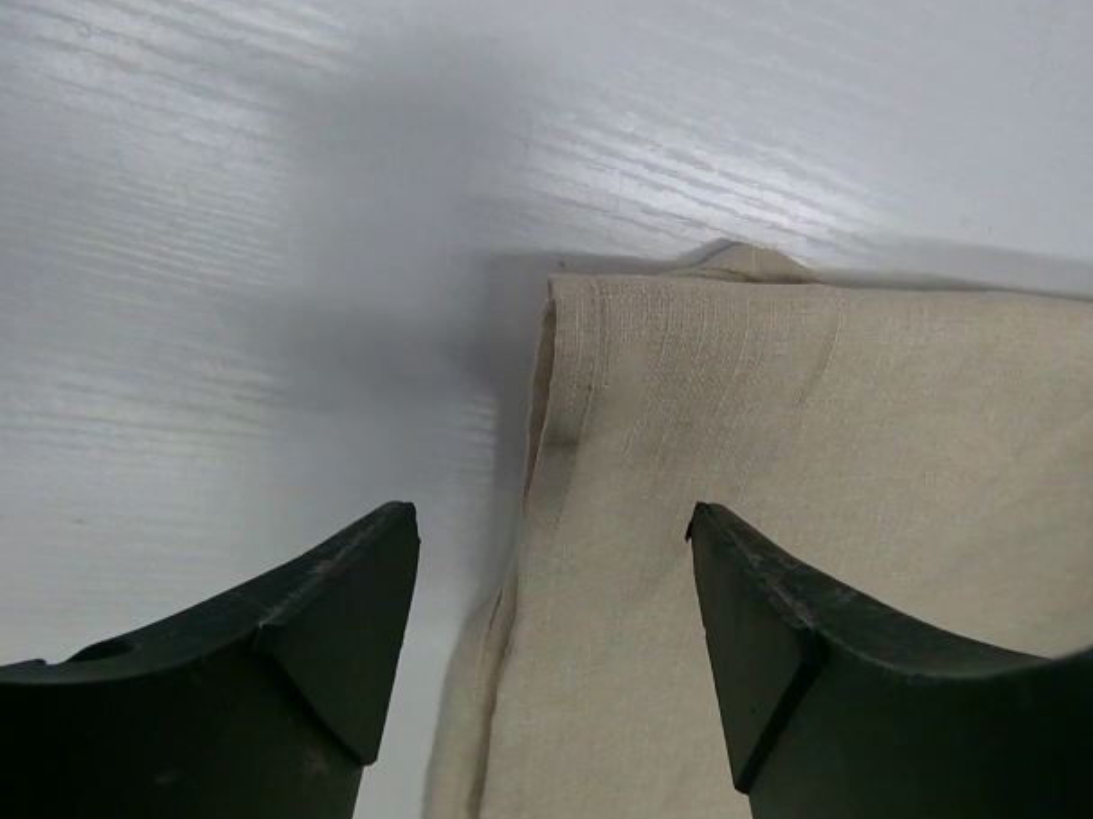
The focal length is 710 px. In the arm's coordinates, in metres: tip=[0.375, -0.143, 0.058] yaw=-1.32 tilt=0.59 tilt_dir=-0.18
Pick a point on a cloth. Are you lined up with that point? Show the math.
Cloth: at (942, 447)
Spot straight below the gripper: (518, 449)
Error right in the image: about 0.135 m
Error up in the image: about -0.015 m
Image right, in the arm's axes = (cos(yaw), sin(yaw)) = (cos(-1.32), sin(-1.32)) = (0.248, -0.969)
Image up, in the arm's axes = (-sin(yaw), cos(yaw)) = (0.969, 0.248)
Move = error right * image right + error up * image up = 0.135 * (0.248, -0.969) + (-0.015) * (0.969, 0.248) = (0.019, -0.135) m
Goal = tip + move = (0.375, -0.143) + (0.019, -0.135) = (0.394, -0.278) m
Distance to move = sqrt(0.019^2 + (-0.135)^2) = 0.136 m
Lined up (within 0.02 m)? 0.136 >= 0.02, so no
